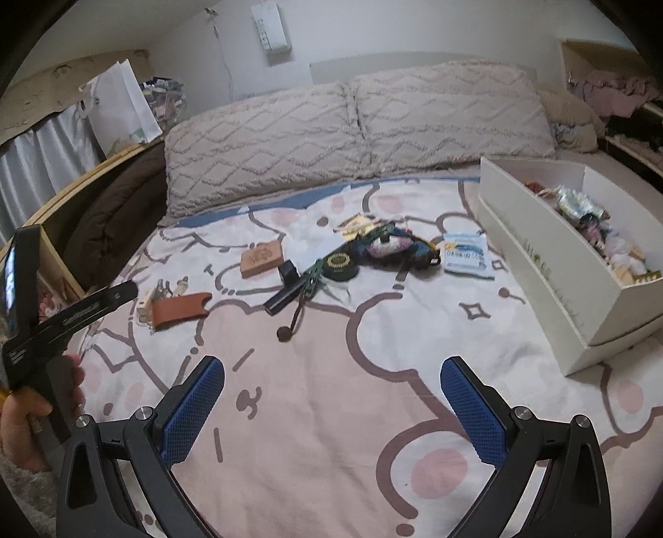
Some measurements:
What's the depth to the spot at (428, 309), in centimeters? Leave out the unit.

26.4

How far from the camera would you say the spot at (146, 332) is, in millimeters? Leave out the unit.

331

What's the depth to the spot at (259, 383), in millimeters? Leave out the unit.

245

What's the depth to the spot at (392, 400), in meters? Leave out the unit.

0.203

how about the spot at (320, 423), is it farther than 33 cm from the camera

nope

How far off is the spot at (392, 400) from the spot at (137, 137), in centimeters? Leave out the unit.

104.6

